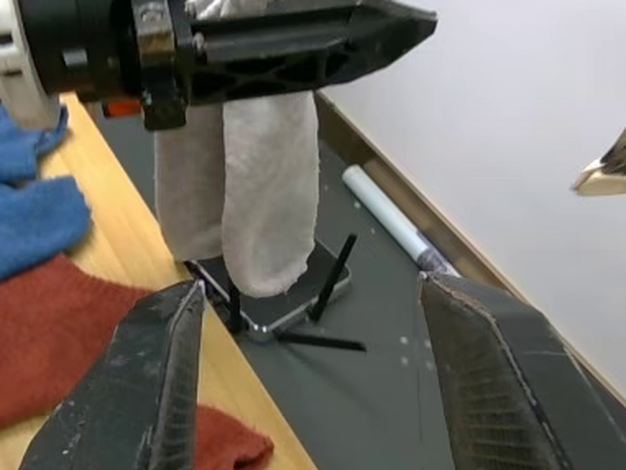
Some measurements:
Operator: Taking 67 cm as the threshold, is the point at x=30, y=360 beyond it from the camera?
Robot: No.
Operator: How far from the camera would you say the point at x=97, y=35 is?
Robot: I'd say 16.6 cm.
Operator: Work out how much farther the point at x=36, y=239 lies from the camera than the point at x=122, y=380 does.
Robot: The point at x=36, y=239 sits 28.3 cm further back.
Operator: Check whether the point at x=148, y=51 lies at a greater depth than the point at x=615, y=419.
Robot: Yes.
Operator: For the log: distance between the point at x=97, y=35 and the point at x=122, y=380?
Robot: Somewhere around 12.3 cm.
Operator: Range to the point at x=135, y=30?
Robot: It's about 16.1 cm away.
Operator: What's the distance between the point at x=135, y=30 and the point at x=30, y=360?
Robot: Just about 20.2 cm.
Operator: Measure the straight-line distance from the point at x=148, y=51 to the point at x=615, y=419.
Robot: That's roughly 13.4 cm.
